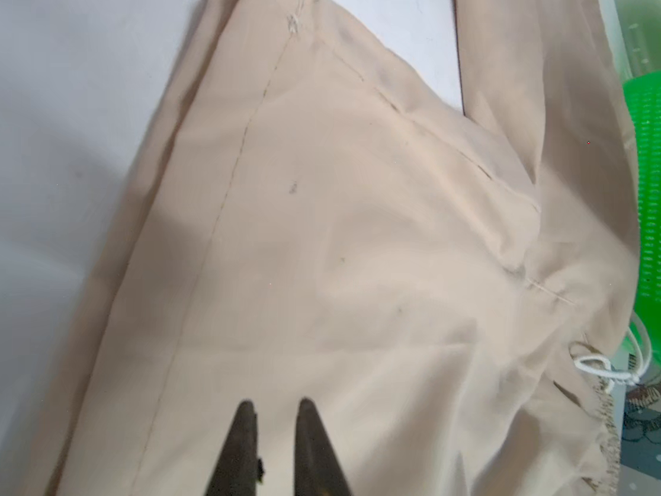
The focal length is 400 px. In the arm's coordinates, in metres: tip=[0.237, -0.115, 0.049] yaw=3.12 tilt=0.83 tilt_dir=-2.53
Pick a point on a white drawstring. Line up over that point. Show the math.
White drawstring: pixel (615, 377)
Spot straight below the gripper: (188, 367)
Gap right in the image ≈ 0.398 m
Gap up in the image ≈ -0.108 m
Image right, in the arm's axes = (cos(yaw), sin(yaw)) = (cos(3.12), sin(3.12)) = (-1.000, 0.022)
Image up, in the arm's axes = (-sin(yaw), cos(yaw)) = (-0.022, -1.000)
Move = gap right × image right + gap up × image up = 0.398 × (-1.000, 0.022) + (-0.108) × (-0.022, -1.000) = (-0.396, 0.117) m
New position = tip + move = (0.237, -0.115) + (-0.396, 0.117) = (-0.159, 0.002) m
Distance to move = √((-0.396)² + 0.117²) = 0.413 m
Already lined up (within 0.02 m)? 0.413 ≥ 0.02, so no
